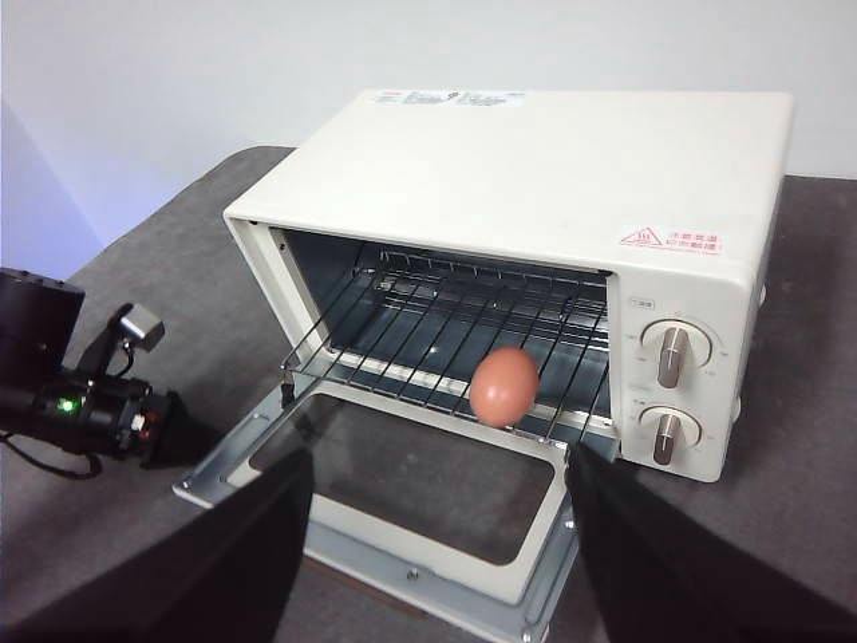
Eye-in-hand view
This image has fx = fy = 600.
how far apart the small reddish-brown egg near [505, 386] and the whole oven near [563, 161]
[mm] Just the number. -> 156
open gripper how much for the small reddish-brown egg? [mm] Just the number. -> 44
